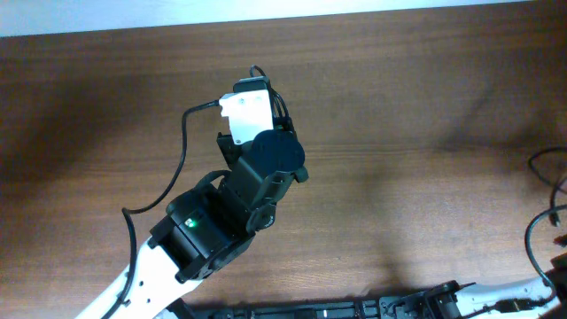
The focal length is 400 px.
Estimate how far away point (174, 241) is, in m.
0.401
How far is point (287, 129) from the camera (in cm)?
50.1
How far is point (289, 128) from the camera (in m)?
0.503
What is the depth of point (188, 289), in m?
0.407
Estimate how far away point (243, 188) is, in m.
0.402
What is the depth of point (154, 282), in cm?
39.2
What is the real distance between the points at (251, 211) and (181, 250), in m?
0.078
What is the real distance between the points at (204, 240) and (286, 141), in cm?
12.9
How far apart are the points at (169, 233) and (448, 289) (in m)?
0.529
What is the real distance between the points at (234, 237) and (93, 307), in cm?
15.1
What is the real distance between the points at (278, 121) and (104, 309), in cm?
28.2
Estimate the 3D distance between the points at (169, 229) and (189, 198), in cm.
3.6
